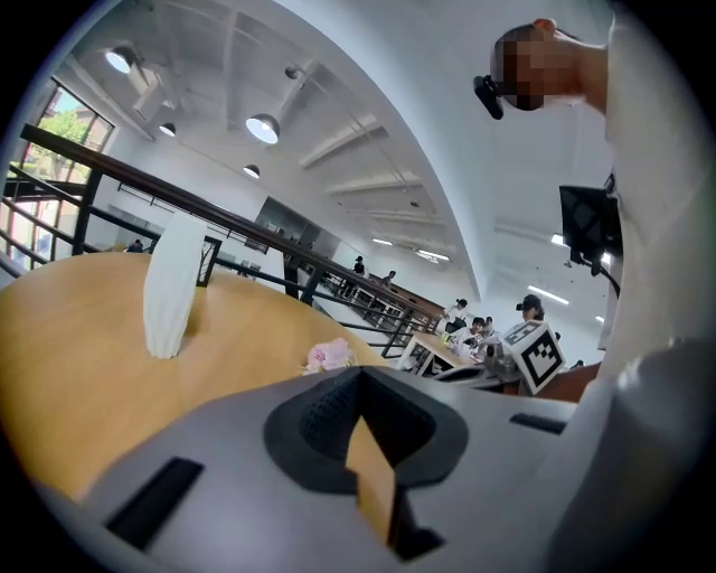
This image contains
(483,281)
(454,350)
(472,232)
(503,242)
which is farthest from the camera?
(483,281)

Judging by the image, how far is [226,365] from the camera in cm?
22.8

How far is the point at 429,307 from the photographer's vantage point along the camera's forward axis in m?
5.553

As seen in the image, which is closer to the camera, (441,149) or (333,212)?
(441,149)

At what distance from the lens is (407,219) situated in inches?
190.75

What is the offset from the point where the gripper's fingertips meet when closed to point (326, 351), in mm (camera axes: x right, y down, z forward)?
(-71, 79, 216)

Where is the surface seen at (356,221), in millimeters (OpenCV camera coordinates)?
(-46, -2623, 6486)

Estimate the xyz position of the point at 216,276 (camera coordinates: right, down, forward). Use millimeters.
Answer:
(-507, -35, 504)

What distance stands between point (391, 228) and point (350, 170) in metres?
2.505

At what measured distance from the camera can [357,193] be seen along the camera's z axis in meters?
4.997

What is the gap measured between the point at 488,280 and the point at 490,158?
11.754 feet

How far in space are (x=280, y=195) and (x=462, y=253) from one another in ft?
18.253

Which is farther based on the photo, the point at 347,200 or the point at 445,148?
the point at 347,200

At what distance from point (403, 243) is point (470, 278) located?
122.78 inches

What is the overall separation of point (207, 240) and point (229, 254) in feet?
20.067

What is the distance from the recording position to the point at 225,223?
1.950ft

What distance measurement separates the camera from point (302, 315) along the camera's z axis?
0.632 meters

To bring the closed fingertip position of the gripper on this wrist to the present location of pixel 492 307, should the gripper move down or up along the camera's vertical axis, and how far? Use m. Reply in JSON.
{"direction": "down", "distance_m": 0.599}

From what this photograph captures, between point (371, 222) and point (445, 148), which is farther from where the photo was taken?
point (371, 222)

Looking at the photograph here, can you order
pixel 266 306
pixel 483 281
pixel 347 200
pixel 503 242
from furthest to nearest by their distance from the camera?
pixel 347 200 > pixel 483 281 > pixel 503 242 > pixel 266 306

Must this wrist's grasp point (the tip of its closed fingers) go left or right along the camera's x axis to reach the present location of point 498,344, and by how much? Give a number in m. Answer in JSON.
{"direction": "right", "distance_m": 0.213}

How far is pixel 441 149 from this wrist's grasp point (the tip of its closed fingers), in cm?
185.9

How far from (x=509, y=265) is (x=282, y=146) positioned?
7.605m

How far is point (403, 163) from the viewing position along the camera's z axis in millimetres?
3051

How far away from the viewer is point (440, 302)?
17.809 ft

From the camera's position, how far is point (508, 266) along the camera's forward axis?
4.011 meters

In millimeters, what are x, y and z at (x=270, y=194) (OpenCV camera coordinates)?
(-2840, -3014, 4747)
